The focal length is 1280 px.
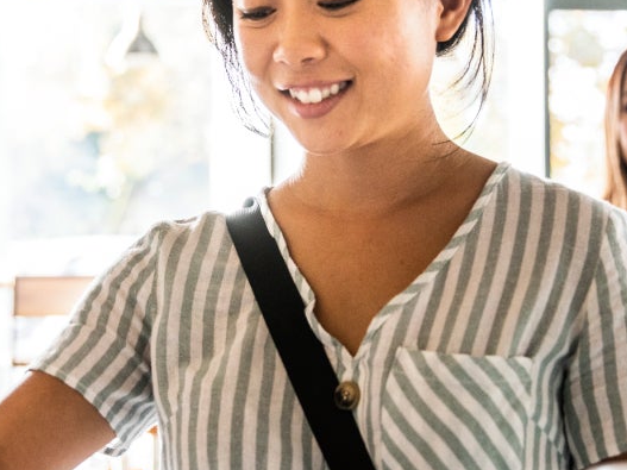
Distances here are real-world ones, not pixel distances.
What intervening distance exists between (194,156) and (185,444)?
523cm

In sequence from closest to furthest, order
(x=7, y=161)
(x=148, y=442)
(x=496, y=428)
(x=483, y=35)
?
(x=496, y=428) < (x=483, y=35) < (x=148, y=442) < (x=7, y=161)

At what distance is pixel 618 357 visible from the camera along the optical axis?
113 centimetres

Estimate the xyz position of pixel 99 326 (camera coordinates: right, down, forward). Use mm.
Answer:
(-212, 91, 1257)

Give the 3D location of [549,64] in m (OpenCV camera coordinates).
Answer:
(1.18, -0.86, 6.53)

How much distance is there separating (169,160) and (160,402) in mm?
5167

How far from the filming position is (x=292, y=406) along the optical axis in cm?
116

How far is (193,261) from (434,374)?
0.28 m

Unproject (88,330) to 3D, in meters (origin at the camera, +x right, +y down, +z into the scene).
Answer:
(-0.22, 0.09, 1.25)

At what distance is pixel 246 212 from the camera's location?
4.33ft

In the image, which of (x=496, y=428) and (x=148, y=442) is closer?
(x=496, y=428)

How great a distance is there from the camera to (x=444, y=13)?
130 cm

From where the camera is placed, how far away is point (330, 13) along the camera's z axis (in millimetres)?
1162

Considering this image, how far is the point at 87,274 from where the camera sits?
18.5 feet

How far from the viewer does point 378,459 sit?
1111 mm

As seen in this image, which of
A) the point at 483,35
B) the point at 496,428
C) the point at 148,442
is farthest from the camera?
the point at 148,442

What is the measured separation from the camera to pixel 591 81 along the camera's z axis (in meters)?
6.62

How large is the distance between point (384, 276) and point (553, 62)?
5503mm

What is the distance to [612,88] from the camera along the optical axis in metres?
2.87

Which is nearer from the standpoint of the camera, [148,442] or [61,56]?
[148,442]

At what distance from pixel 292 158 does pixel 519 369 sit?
209 inches

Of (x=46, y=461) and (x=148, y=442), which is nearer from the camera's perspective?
(x=46, y=461)

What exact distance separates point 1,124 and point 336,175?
16.8 feet
